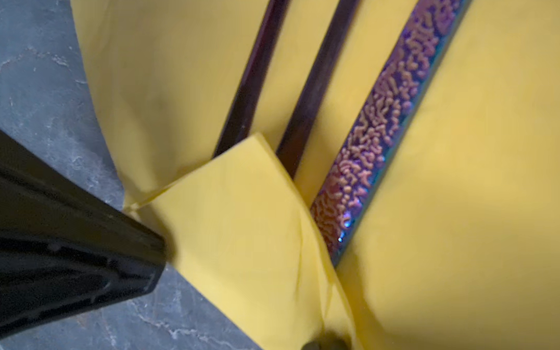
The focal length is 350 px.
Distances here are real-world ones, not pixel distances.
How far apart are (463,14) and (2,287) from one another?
0.449 ft

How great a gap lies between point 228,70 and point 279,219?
0.048 m

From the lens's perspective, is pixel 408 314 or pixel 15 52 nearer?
pixel 408 314

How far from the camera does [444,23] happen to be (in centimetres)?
7.1

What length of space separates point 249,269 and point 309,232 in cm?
2.5

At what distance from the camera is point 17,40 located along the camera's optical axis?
20.3cm

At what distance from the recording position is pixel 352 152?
0.284ft

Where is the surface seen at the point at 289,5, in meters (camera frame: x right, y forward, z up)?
(0.003, 0.098, 0.045)

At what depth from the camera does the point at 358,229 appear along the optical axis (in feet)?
0.291

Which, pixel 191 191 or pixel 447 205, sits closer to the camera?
pixel 447 205

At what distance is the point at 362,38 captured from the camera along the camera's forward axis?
8.5 centimetres

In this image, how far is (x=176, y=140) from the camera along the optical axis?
0.130m

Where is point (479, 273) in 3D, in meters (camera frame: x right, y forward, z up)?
(0.044, 0.072, -0.020)

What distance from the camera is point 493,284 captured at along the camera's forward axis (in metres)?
0.070

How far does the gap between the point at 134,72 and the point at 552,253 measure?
14.5 cm

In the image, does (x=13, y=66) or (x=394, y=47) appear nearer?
(x=394, y=47)

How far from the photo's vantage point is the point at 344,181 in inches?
3.47

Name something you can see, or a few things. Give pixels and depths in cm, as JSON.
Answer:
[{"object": "napkin", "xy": [246, 215], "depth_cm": 10.5}]
